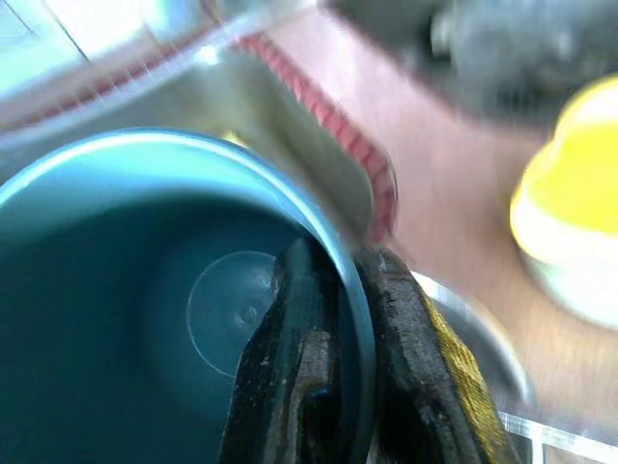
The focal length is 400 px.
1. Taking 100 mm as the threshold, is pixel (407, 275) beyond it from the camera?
No.
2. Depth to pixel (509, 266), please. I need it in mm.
220 mm.
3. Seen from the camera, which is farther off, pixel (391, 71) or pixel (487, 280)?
Pixel (391, 71).
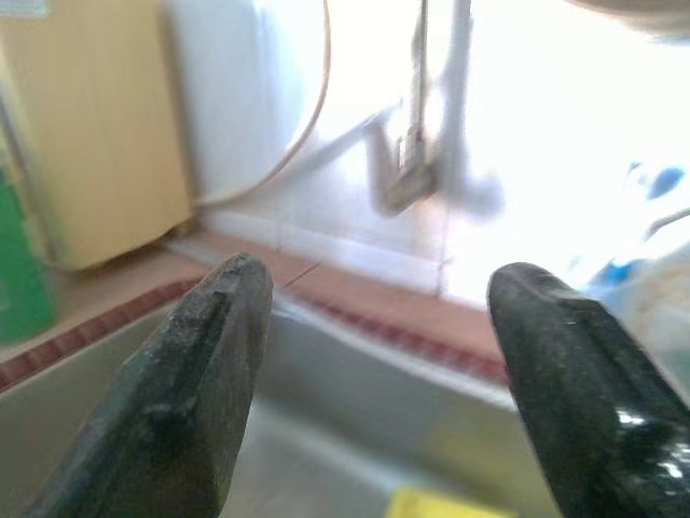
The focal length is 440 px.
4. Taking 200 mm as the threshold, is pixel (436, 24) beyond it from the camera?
Yes.
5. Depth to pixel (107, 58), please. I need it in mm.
388 mm.
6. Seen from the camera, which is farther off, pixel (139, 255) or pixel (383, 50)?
Pixel (139, 255).
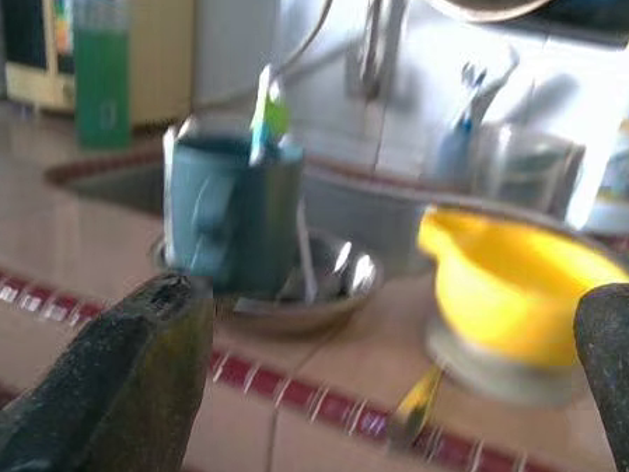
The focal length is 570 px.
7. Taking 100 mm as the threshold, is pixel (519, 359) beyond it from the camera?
Yes.
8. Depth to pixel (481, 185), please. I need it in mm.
663 mm.
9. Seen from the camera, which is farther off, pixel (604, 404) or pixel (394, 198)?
Pixel (394, 198).
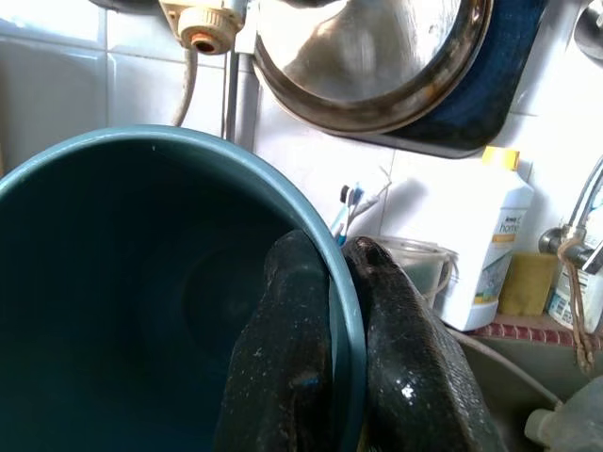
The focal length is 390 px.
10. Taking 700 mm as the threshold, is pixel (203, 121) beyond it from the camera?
No.
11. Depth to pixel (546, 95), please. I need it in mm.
491 mm.
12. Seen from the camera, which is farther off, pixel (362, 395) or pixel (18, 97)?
Pixel (18, 97).
